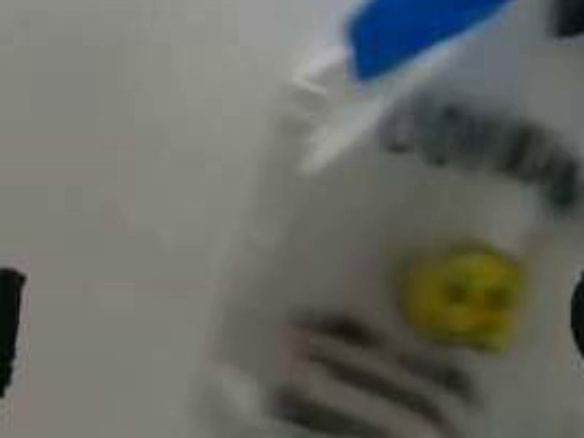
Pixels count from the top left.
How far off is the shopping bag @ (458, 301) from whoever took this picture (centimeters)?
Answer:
That's 50.4 centimeters.
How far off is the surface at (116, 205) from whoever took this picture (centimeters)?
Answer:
That's 46.9 centimeters.
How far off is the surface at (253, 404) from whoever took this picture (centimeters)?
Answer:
That's 52.2 centimeters.
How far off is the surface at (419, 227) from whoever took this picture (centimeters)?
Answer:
That's 47.4 centimeters.
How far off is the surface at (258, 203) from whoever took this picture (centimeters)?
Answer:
That's 47.3 centimeters.
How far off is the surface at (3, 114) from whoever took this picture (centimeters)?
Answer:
That's 44.1 centimeters.
